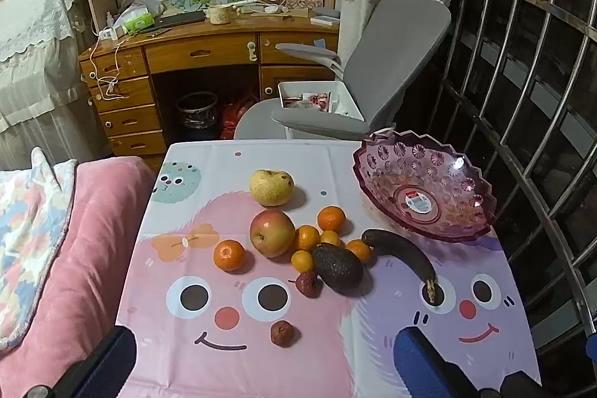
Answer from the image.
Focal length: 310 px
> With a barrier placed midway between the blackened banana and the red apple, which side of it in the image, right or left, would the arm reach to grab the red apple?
left
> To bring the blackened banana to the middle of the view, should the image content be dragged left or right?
left
